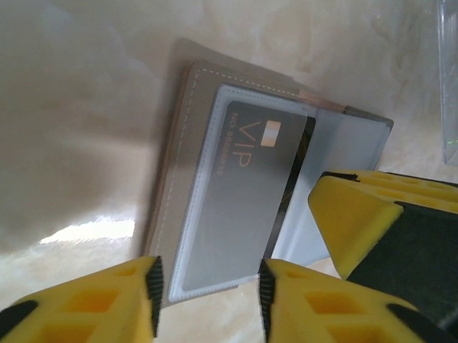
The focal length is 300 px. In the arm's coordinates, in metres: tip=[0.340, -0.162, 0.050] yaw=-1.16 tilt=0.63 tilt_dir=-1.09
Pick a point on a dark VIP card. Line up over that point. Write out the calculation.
Dark VIP card: at (258, 140)
Where the gripper would land: (165, 225)
Error right in the image: about 0.043 m
Error up in the image: about 0.027 m
Image right, in the arm's axes = (cos(yaw), sin(yaw)) = (cos(-1.16), sin(-1.16)) = (0.399, -0.917)
Image up, in the arm's axes = (-sin(yaw), cos(yaw)) = (0.917, 0.399)
Move = error right * image right + error up * image up = 0.043 * (0.399, -0.917) + 0.027 * (0.917, 0.399) = (0.042, -0.029) m
Target = tip + move = (0.340, -0.162) + (0.042, -0.029) = (0.382, -0.191) m
Length of the move = sqrt(0.042^2 + (-0.029)^2) = 0.051 m
Lined up before moving (within 0.02 m)? 0.051 >= 0.02, so no
